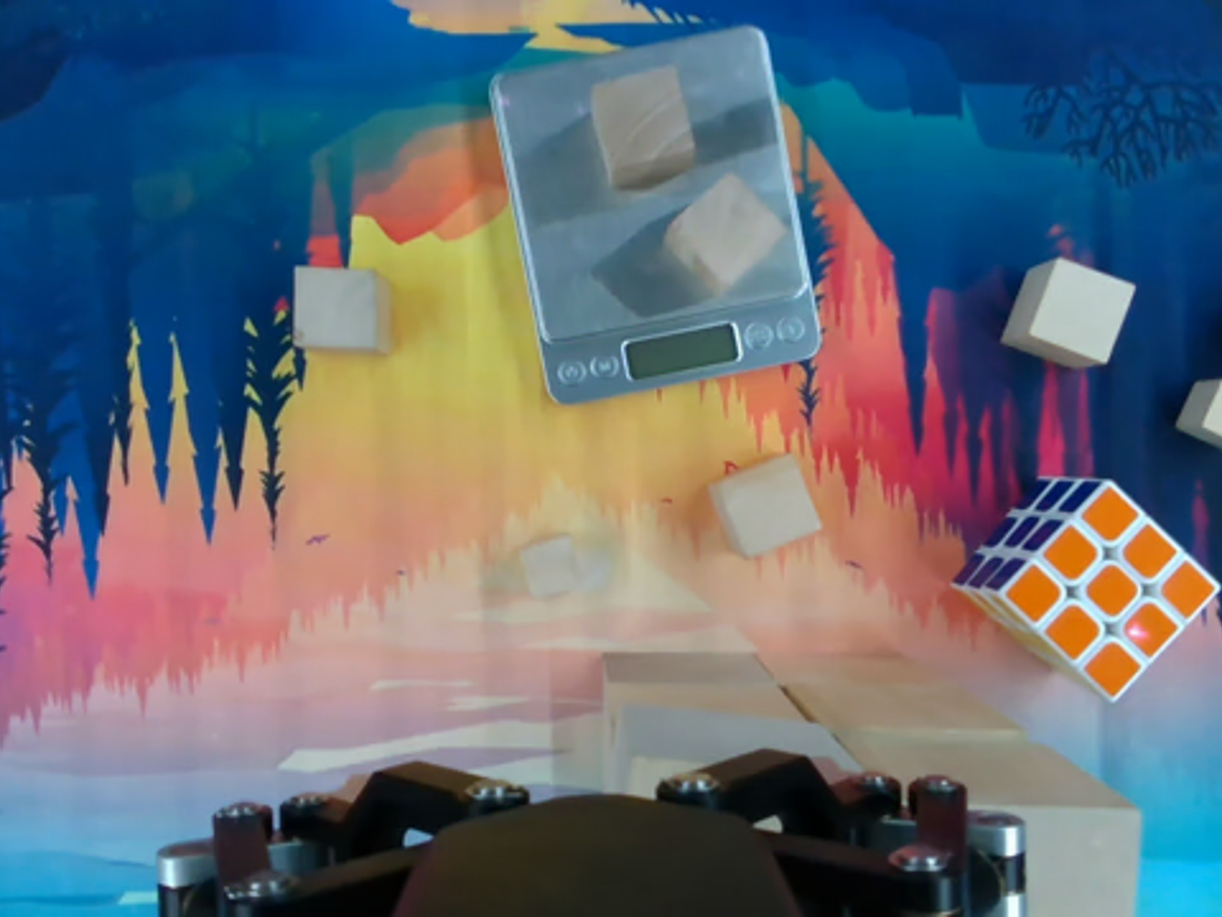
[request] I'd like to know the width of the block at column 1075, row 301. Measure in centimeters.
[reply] Approximately 3.7 cm.
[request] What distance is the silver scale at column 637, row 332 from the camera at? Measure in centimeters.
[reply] Approximately 43.6 cm.
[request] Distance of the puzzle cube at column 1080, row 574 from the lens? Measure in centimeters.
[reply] Approximately 39.6 cm.
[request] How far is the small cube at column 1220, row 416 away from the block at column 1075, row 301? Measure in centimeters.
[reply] Approximately 7.3 cm.
